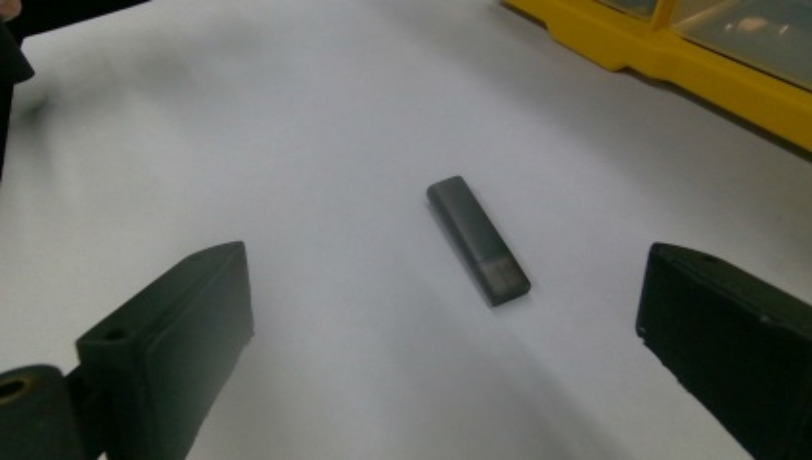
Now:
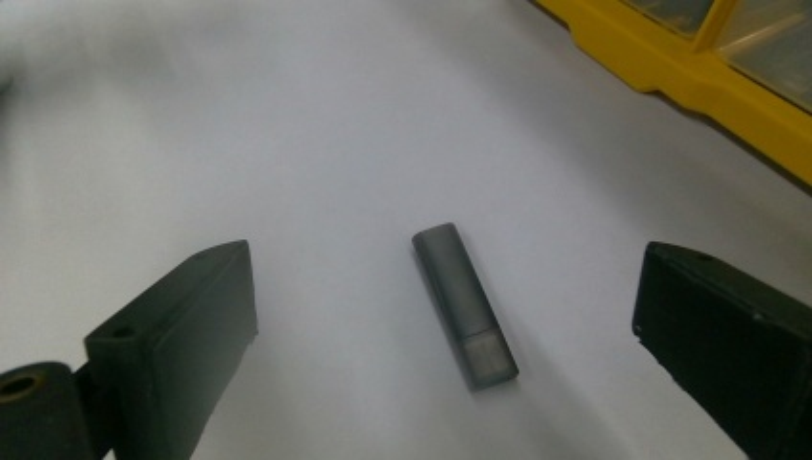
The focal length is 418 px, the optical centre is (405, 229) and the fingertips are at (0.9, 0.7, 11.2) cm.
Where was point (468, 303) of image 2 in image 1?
[480, 235]
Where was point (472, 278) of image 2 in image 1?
[482, 217]
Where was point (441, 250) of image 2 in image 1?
[452, 197]
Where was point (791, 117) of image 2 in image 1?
[739, 73]
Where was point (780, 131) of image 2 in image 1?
[732, 84]
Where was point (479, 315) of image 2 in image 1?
[491, 243]
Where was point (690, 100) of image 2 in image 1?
[654, 70]
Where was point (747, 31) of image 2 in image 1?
[695, 11]
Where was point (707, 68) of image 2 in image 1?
[665, 41]
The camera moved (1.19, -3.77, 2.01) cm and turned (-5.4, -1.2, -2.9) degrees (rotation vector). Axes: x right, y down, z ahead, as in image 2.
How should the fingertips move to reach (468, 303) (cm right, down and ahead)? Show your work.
In image 1: (480, 235)
Lens distortion: small
With the camera's turn undone = (480, 235) rotated by (5.4, 1.2, 2.9) degrees = (490, 200)
Parallax in y = 200 - 303 = -103 px
Pixels from centre = 200 - 229 = -29 px
Depth = (focal length · move down - pixels from centre · move ahead) / parallax = (418 · (-3.77) - (-29) · 2.01) / (-103) = (-1575.86 - (-58.29)) / (-103) = -1517.57 / (-103) = 14.7 cm
Right of the camera = (x - centre x) · depth / focal length = (468 - 405) · 14.7 / 418 = 2.2 cm
Down from the camera = (y - centre y) · depth / focal length = (303 - 229) · 14.7 / 418 = 2.6 cm
From the fingertips = (right, down, depth) - fingertips = (2.2, 2.6, 14.7) - (0.9, 0.7, 11.2) = (1.3, 1.9, 3.5) cm
Between the fingers? no
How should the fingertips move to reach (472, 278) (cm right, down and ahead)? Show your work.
In image 1: (482, 217)
Lens distortion: small
With the camera's turn undone = (482, 217) rotated by (5.4, 1.2, 2.9) degrees = (493, 181)
Parallax in y = 181 - 278 = -97 px
Pixels from centre = 181 - 229 = -48 px
Depth = (focal length · move down - pixels from centre · move ahead) / parallax = (418 · (-3.77) - (-48) · 2.01) / (-97) = (-1575.86 - (-96.48)) / (-97) = -1479.38 / (-97) = 15.3 cm
Right of the camera = (x - centre x) · depth / focal length = (472 - 405) · 15.3 / 418 = 2.5 cm
Down from the camera = (y - centre y) · depth / focal length = (278 - 229) · 15.3 / 418 = 1.8 cm
From the fingertips = (right, down, depth) - fingertips = (2.5, 1.8, 15.3) - (0.9, 0.7, 11.2) = (1.6, 1.1, 4.1) cm
Between the fingers? no
